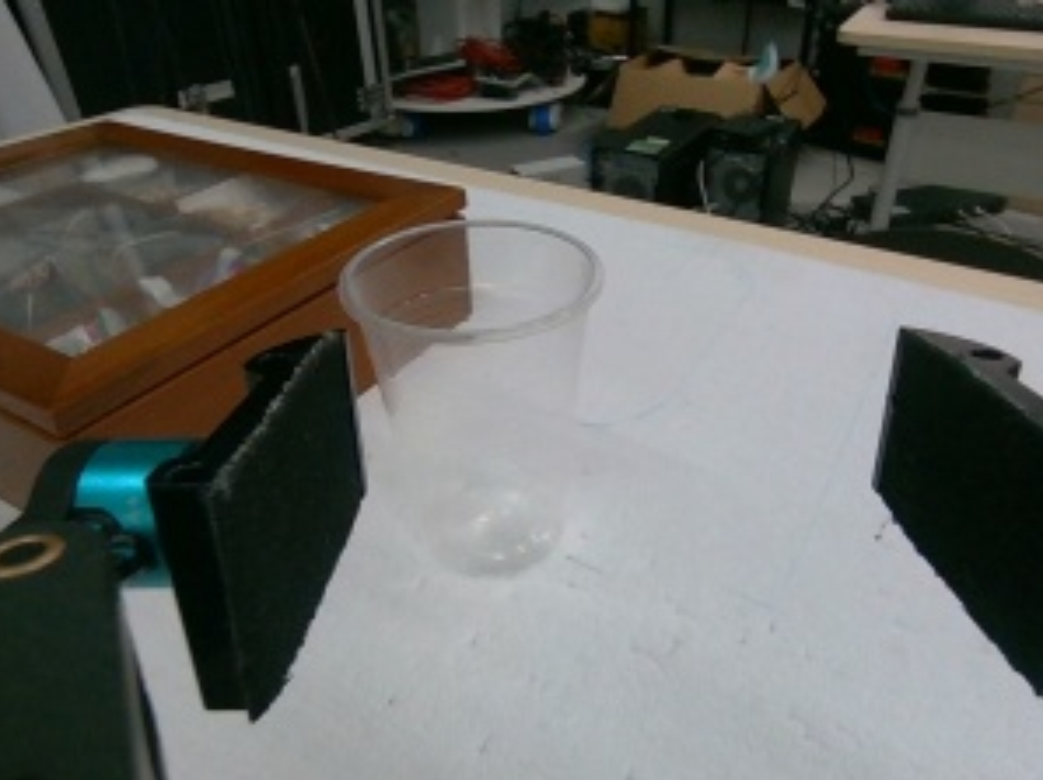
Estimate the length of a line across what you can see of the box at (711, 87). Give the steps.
Real span: about 65.7 cm
Endpoints: (617, 87), (813, 87)
Span in the image = 813 - 617 = 196 px
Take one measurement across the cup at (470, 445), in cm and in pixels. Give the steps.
Real span: about 10.8 cm
Endpoints: (470, 222), (470, 571)
Span in the image = 571 - 222 = 349 px
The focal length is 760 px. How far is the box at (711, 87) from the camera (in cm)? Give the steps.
Depth = focal length * real span / span in the image = 760 * 65.7 / 196 = 254.8 cm
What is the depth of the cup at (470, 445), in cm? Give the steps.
Depth = focal length * real span / span in the image = 760 * 10.8 / 349 = 23.5 cm
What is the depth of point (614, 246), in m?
0.439
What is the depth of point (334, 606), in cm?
22.9
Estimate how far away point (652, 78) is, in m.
2.520
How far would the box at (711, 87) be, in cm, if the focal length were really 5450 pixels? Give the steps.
Depth = focal length * real span / span in the image = 5450 * 65.7 / 196 = 1826.9 cm
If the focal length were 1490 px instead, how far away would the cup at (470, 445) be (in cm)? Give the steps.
Depth = focal length * real span / span in the image = 1490 * 10.8 / 349 = 46.1 cm
